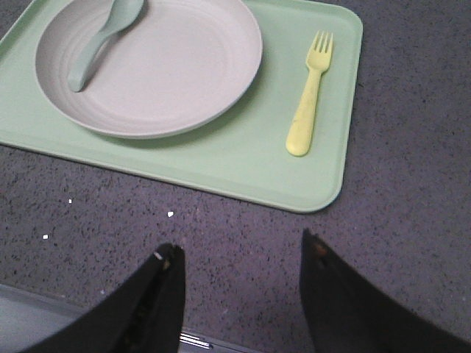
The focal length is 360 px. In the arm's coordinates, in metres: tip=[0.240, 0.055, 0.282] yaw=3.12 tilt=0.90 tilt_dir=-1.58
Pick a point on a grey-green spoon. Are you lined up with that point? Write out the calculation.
Grey-green spoon: pixel (125, 11)
Spot straight below the gripper: (248, 334)
Offset right in the picture ≈ -0.131 m
Offset up in the picture ≈ 0.341 m
Picture right, in the arm's axes = (cos(yaw), sin(yaw)) = (cos(3.12), sin(3.12)) = (-1.000, 0.022)
Picture up, in the arm's axes = (-sin(yaw), cos(yaw)) = (-0.022, -1.000)
Move = offset right × picture right + offset up × picture up = -0.131 × (-1.000, 0.022) + 0.341 × (-0.022, -1.000) = (0.123, -0.344) m
Goal = tip + move = (0.240, 0.055) + (0.123, -0.344) = (0.363, -0.289) m
Length of the move = √(0.123² + (-0.344)²) = 0.365 m
Lined up (within 0.02 m)? 0.365 ≥ 0.02, so no
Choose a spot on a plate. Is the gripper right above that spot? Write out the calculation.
Plate: pixel (175, 70)
Spot straight below the gripper: (248, 334)
Offset right in the picture ≈ -0.070 m
Offset up in the picture ≈ 0.257 m
Picture right, in the arm's axes = (cos(yaw), sin(yaw)) = (cos(3.12), sin(3.12)) = (-1.000, 0.022)
Picture up, in the arm's axes = (-sin(yaw), cos(yaw)) = (-0.022, -1.000)
Move = offset right × picture right + offset up × picture up = -0.070 × (-1.000, 0.022) + 0.257 × (-0.022, -1.000) = (0.064, -0.259) m
Goal = tip + move = (0.240, 0.055) + (0.064, -0.259) = (0.304, -0.204) m
Length of the move = √(0.064² + (-0.259)²) = 0.267 m
Lined up (within 0.02 m)? 0.267 ≥ 0.02, so no
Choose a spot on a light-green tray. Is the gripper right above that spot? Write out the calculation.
Light-green tray: pixel (236, 157)
Spot straight below the gripper: (248, 334)
Offset right in the picture ≈ -0.006 m
Offset up in the picture ≈ 0.149 m
Picture right, in the arm's axes = (cos(yaw), sin(yaw)) = (cos(3.12), sin(3.12)) = (-1.000, 0.022)
Picture up, in the arm's axes = (-sin(yaw), cos(yaw)) = (-0.022, -1.000)
Move = offset right × picture right + offset up × picture up = -0.006 × (-1.000, 0.022) + 0.149 × (-0.022, -1.000) = (0.003, -0.149) m
Goal = tip + move = (0.240, 0.055) + (0.003, -0.149) = (0.243, -0.094) m
Length of the move = √(0.003² + (-0.149)²) = 0.149 m
Lined up (within 0.02 m)? 0.149 ≥ 0.02, so no
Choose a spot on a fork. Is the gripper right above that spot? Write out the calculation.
Fork: pixel (319, 54)
Spot straight below the gripper: (248, 334)
Offset right in the picture ≈ 0.086 m
Offset up in the picture ≈ 0.273 m
Picture right, in the arm's axes = (cos(yaw), sin(yaw)) = (cos(3.12), sin(3.12)) = (-1.000, 0.022)
Picture up, in the arm's axes = (-sin(yaw), cos(yaw)) = (-0.022, -1.000)
Move = offset right × picture right + offset up × picture up = 0.086 × (-1.000, 0.022) + 0.273 × (-0.022, -1.000) = (-0.092, -0.271) m
Goal = tip + move = (0.240, 0.055) + (-0.092, -0.271) = (0.148, -0.216) m
Length of the move = √((-0.092)² + (-0.271)²) = 0.286 m
Lined up (within 0.02 m)? 0.286 ≥ 0.02, so no
